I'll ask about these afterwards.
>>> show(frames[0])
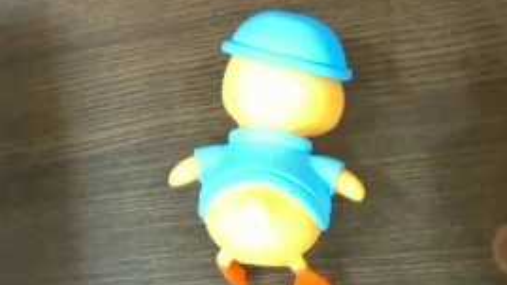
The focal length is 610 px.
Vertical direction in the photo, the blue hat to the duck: down.
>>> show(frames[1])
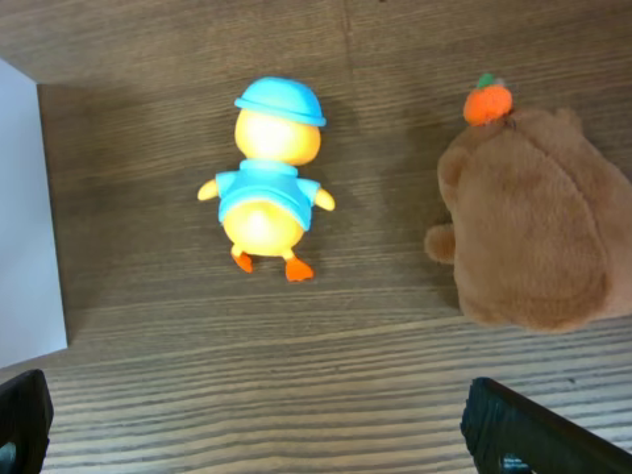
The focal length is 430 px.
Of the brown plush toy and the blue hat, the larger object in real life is the brown plush toy.
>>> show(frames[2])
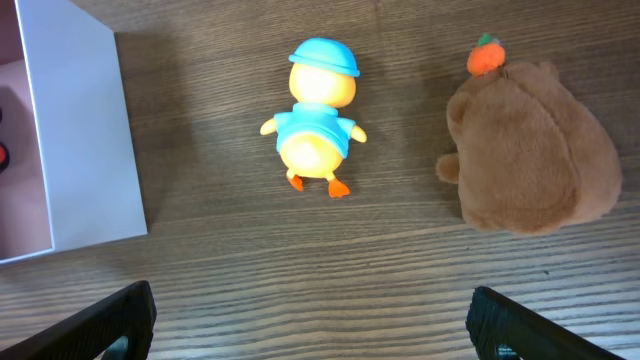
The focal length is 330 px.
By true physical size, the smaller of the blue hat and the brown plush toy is the blue hat.
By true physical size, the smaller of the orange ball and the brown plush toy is the orange ball.
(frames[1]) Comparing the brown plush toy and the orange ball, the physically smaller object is the orange ball.
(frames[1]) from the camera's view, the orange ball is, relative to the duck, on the right.
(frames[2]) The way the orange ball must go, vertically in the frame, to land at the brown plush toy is down.
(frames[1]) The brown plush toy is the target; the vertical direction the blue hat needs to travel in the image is down.
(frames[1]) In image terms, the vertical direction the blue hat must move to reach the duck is down.
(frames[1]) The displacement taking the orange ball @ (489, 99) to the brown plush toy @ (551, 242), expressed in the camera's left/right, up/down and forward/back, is 0.5 cm right, 7.4 cm down and 4.1 cm back.
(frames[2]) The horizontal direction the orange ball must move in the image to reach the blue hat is left.
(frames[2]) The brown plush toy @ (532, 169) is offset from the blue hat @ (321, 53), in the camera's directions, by 11.4 cm right, 8.4 cm down and 5.4 cm back.
